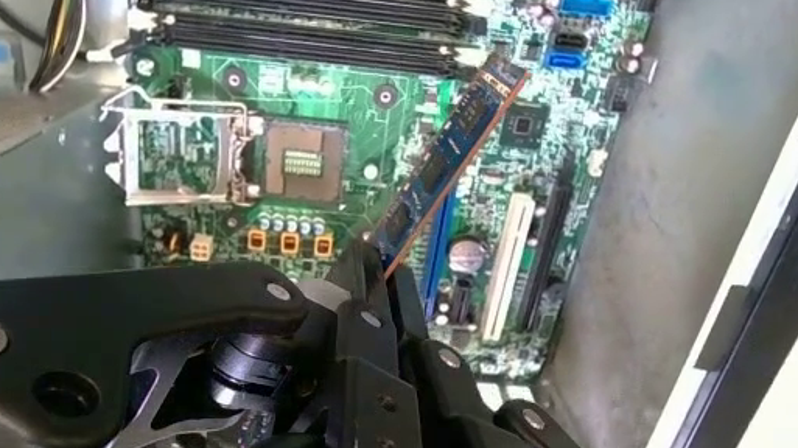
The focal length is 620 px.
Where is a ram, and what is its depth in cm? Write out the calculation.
Pixel: (451, 150)
Edges: (383, 255), (511, 62)
Size in the image = √((511 - 383)² + (255 - 62)²) = 232 px
True size ≈ 5.4 cm
Distance from the camera = focal length × true size / size in the image = 620 × 5.4 / 232 = 14.4 cm
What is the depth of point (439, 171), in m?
0.151
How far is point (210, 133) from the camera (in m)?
0.315
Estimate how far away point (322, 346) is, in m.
0.117
